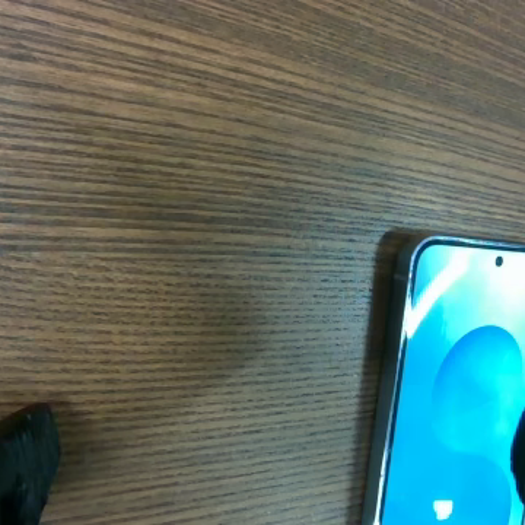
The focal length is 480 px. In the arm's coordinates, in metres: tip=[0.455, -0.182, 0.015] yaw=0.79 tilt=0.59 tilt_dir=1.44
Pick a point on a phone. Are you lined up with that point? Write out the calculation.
Phone: at (477, 292)
Where the gripper would land: (237, 386)
Gap right in the picture ≈ 0.076 m
Gap up in the picture ≈ 0.019 m
Picture right, in the arm's axes = (cos(yaw), sin(yaw)) = (cos(0.79), sin(0.79)) = (0.704, 0.710)
Picture up, in the arm's axes = (-sin(yaw), cos(yaw)) = (-0.710, 0.704)
Move = gap right · picture right + gap up · picture up = 0.076 · (0.704, 0.710) + 0.019 · (-0.710, 0.704) = (0.040, 0.067) m
Target = tip + move = (0.455, -0.182) + (0.040, 0.067) = (0.495, -0.115) m
Distance to move = √(0.040² + 0.067²) = 0.078 m
Lined up (within 0.02 m)? 0.078 ≥ 0.02, so no
